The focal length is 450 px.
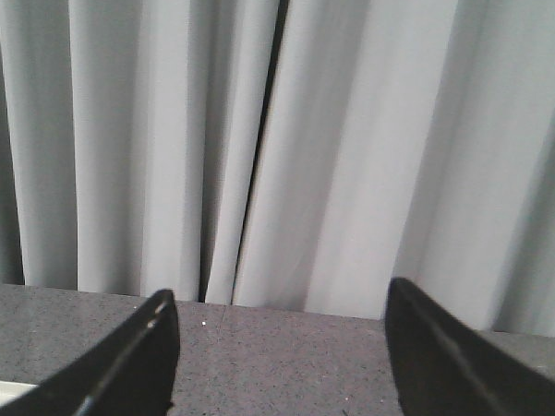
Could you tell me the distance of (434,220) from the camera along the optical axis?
699 millimetres

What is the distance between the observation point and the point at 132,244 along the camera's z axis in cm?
72.1

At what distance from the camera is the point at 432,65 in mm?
576

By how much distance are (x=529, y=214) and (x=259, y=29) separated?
1.516 feet

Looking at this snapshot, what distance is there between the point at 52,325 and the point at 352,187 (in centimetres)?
46.2

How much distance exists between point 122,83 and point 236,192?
215 mm

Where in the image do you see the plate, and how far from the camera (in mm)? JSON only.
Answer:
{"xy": [3, 390], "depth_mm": 515}

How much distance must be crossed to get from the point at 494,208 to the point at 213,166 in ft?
1.353

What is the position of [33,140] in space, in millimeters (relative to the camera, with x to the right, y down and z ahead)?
(-343, -95, 642)

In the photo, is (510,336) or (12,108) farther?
(510,336)

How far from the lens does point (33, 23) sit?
1.931 feet

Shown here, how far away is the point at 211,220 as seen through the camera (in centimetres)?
68.4

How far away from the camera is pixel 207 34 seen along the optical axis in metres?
0.576

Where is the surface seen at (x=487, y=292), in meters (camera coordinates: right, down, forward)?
(0.324, 0.131, 0.712)

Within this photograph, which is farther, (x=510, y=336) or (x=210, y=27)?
(x=510, y=336)

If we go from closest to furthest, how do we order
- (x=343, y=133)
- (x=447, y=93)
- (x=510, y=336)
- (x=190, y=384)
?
1. (x=190, y=384)
2. (x=447, y=93)
3. (x=343, y=133)
4. (x=510, y=336)

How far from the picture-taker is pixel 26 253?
0.703 m

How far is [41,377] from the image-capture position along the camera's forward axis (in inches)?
21.51
